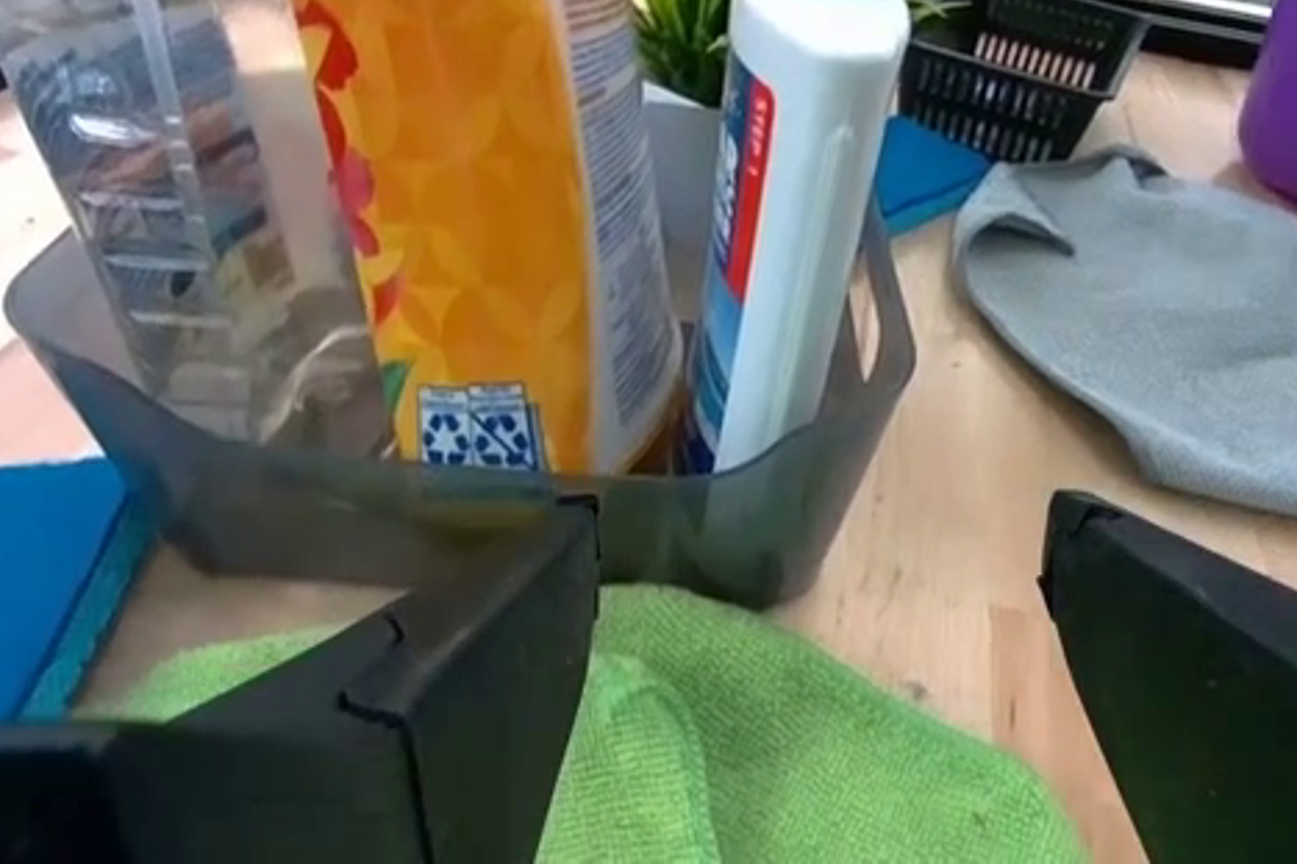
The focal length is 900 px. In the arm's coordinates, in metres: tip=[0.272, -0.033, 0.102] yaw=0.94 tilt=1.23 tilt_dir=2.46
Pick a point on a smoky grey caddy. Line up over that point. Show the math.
Smoky grey caddy: pixel (687, 490)
Spot straight below the gripper: below the image
Offset right in the image ~ -0.015 m
Offset up in the image ~ 0.066 m
Image right, in the arm's axes = (cos(yaw), sin(yaw)) = (cos(0.94), sin(0.94)) = (0.590, 0.808)
Image up, in the arm's axes = (-sin(yaw), cos(yaw)) = (-0.808, 0.590)
Move = offset right * image right + offset up * image up = -0.015 * (0.590, 0.808) + 0.066 * (-0.808, 0.590) = (-0.062, 0.027) m
New position = tip + move = (0.272, -0.033) + (-0.062, 0.027) = (0.210, -0.006) m
Distance to move = sqrt((-0.062)**2 + 0.027**2) = 0.068 m
Lined up to begin with (within 0.02 m)? 0.068 >= 0.02, so no
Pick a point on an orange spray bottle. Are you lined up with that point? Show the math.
Orange spray bottle: pixel (465, 143)
Spot straight below the gripper: below the image
Offset right in the image ~ -0.067 m
Offset up in the image ~ 0.096 m
Image right, in the arm's axes = (cos(yaw), sin(yaw)) = (cos(0.94), sin(0.94)) = (0.590, 0.808)
Image up, in the arm's axes = (-sin(yaw), cos(yaw)) = (-0.808, 0.590)
Move = offset right * image right + offset up * image up = -0.067 * (0.590, 0.808) + 0.096 * (-0.808, 0.590) = (-0.117, 0.003) m
New position = tip + move = (0.272, -0.033) + (-0.117, 0.003) = (0.155, -0.030) m
Distance to move = sqrt((-0.117)**2 + 0.003**2) = 0.117 m
Lined up (within 0.02 m)? 0.117 >= 0.02, so no
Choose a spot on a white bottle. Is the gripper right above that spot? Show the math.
White bottle: pixel (795, 143)
Spot straight below the gripper: below the image
Offset right in the image ~ -0.003 m
Offset up in the image ~ 0.078 m
Image right, in the arm's axes = (cos(yaw), sin(yaw)) = (cos(0.94), sin(0.94)) = (0.590, 0.808)
Image up, in the arm's axes = (-sin(yaw), cos(yaw)) = (-0.808, 0.590)
Move = offset right * image right + offset up * image up = -0.003 * (0.590, 0.808) + 0.078 * (-0.808, 0.590) = (-0.065, 0.044) m
New position = tip + move = (0.272, -0.033) + (-0.065, 0.044) = (0.207, 0.011) m
Distance to move = sqrt((-0.065)**2 + 0.044**2) = 0.078 m
Lined up (within 0.02 m)? 0.078 >= 0.02, so no
